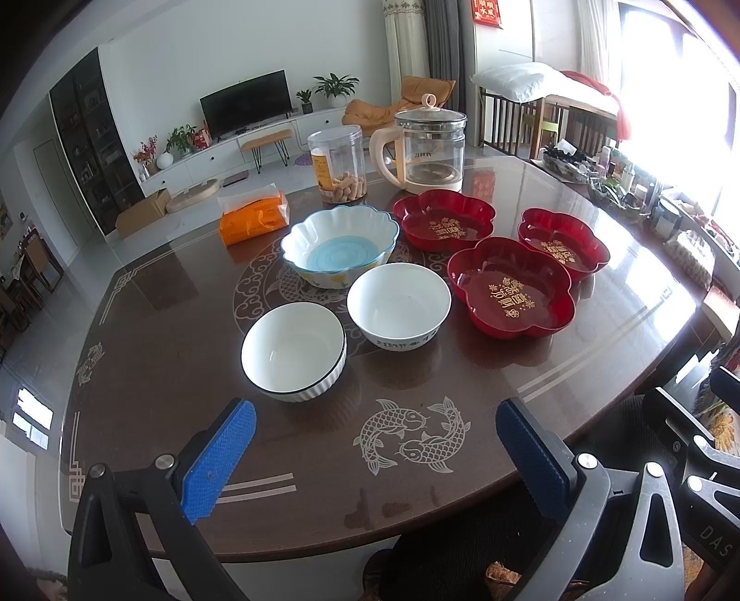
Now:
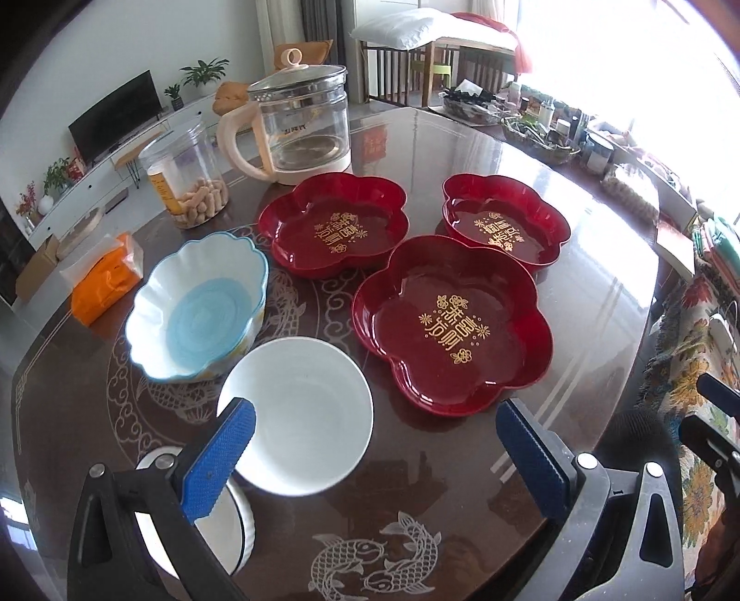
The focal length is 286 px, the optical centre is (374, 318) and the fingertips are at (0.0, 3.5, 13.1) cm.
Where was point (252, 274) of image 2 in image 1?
[384, 236]
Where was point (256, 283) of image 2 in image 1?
[387, 240]
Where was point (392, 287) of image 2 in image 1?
[475, 264]
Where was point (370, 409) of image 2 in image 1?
[449, 305]
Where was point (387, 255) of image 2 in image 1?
[475, 243]
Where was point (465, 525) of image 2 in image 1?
[490, 423]
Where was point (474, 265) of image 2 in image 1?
[531, 262]
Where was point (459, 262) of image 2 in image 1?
[522, 259]
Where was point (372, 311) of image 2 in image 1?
[459, 273]
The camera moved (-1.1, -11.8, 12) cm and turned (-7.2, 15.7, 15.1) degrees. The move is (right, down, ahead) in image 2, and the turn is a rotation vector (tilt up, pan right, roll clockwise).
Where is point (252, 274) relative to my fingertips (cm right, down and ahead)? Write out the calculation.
In image 1: (384, 236)
Lens distortion: small
With the camera's turn undone = (384, 236) rotated by (7.2, -15.7, -15.1) degrees = (275, 203)
Disparity in y = 203 - 274 = -71 px
Pixels from centre = 203 - 318 = -115 px
Depth = (focal length * move down - pixels from centre * move ahead) / disparity = (286 * (-11.8) - (-115) * 12) / (-71) = (-3374.8 - (-1380)) / (-71) = -1994.8 / (-71) = 28.1 cm
Right of the camera: about -12.9 cm
Down from the camera: about -4.6 cm
Offset = (right, down, depth) - fingertips = (-12.9, -4.6, 28.1) - (0.0, 3.5, 13.1) = (-12.9, -8.1, 15.0) cm
Would the fingertips close on that exact spot? no
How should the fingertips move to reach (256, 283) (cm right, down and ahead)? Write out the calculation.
In image 1: (387, 240)
Lens distortion: small
With the camera's turn undone = (387, 240) rotated by (7.2, -15.7, -15.1) degrees = (279, 206)
Disparity in y = 206 - 283 = -77 px
Pixels from centre = 206 - 318 = -112 px
Depth = (focal length * move down - pixels from centre * move ahead) / disparity = (286 * (-11.8) - (-112) * 12) / (-77) = (-3374.8 - (-1344)) / (-77) = -2030.8 / (-77) = 26.4 cm
Right of the camera: about -11.7 cm
Down from the camera: about -3.4 cm
Offset = (right, down, depth) - fingertips = (-11.7, -3.4, 26.4) - (0.0, 3.5, 13.1) = (-11.7, -6.9, 13.3) cm
Would the fingertips close on that exact spot? no
